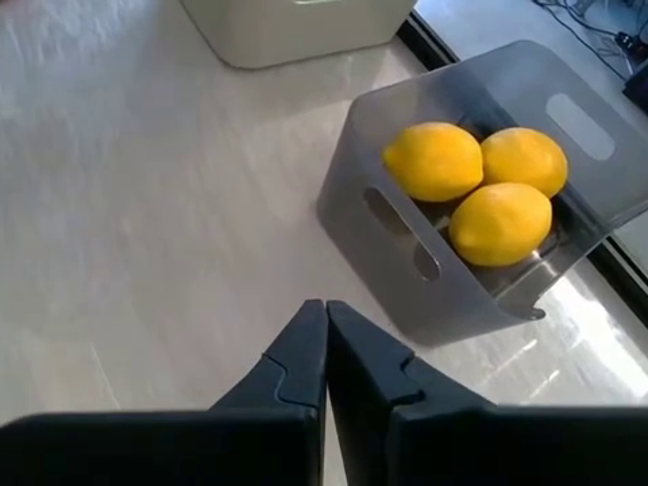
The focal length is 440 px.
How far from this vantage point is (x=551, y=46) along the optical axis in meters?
2.351

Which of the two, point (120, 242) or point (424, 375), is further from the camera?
point (120, 242)

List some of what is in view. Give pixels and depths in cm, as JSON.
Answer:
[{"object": "dark grey basket", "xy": [606, 154], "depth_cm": 31.2}]

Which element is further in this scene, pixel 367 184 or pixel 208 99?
pixel 208 99

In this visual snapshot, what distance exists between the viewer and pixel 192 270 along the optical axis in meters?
0.238

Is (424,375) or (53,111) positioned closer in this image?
(424,375)

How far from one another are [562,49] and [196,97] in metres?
2.623

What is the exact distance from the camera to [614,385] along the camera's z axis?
0.298 m

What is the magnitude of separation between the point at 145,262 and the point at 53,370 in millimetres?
68

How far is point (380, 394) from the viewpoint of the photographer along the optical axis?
6.4 cm

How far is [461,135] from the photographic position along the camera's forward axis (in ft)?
0.931

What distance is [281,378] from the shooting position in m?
0.066

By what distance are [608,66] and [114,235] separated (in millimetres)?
2879

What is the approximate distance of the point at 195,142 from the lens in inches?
11.02

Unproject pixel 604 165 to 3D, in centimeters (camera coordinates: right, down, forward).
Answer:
(19.2, -5.3, 31.4)

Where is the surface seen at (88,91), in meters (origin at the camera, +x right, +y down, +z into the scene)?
(-0.153, -0.099, 0.271)

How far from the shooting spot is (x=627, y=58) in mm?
2541

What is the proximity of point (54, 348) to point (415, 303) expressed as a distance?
18.2 centimetres
